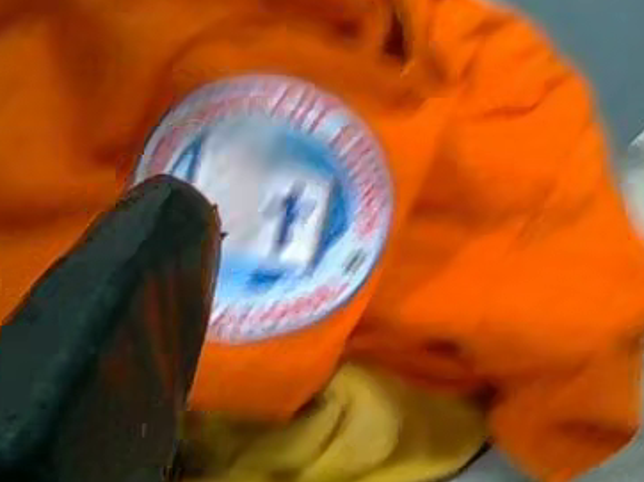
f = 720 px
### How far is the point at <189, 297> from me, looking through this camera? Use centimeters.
9.2 centimeters

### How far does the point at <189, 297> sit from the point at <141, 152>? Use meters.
0.157 meters

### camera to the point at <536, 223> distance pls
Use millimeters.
257 millimeters

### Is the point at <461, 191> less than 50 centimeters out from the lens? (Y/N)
Y

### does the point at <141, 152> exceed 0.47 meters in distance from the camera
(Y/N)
N

